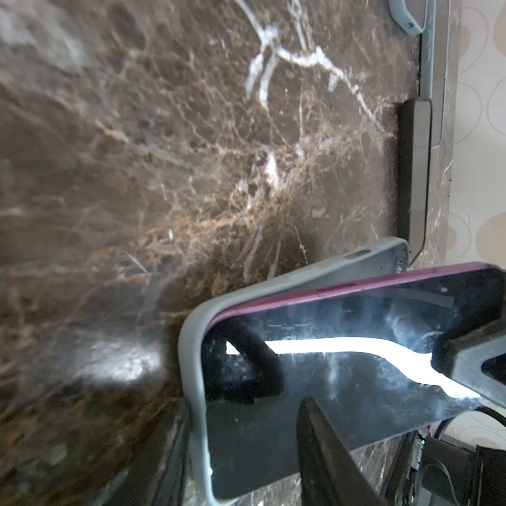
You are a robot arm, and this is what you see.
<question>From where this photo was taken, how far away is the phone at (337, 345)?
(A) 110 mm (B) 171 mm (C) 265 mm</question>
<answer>A</answer>
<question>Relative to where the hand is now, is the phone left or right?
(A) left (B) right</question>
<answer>B</answer>
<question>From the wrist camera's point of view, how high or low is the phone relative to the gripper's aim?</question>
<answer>8 mm up</answer>
